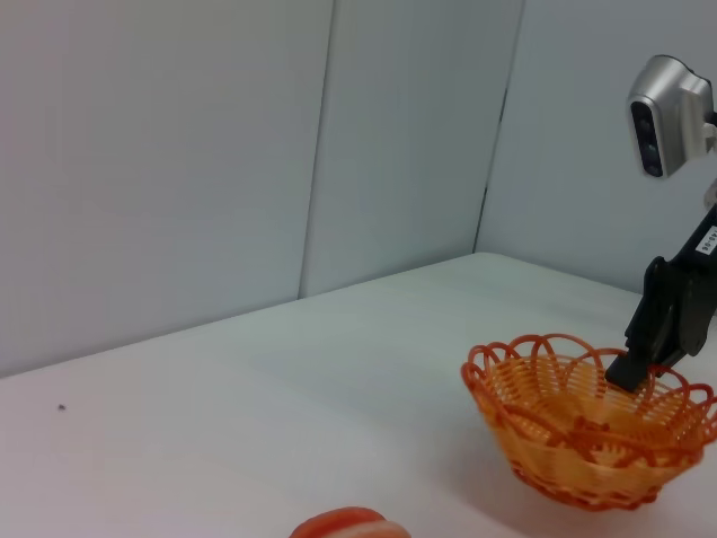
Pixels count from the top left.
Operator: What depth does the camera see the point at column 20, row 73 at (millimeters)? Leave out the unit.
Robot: 391
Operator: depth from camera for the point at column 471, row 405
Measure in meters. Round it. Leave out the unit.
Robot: 0.50
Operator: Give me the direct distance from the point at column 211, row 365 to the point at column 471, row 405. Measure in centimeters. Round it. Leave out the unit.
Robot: 19
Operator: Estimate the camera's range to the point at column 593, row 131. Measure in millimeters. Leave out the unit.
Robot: 866
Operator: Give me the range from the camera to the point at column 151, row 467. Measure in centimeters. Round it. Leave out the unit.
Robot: 37
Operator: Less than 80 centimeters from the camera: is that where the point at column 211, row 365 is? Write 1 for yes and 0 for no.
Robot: 1
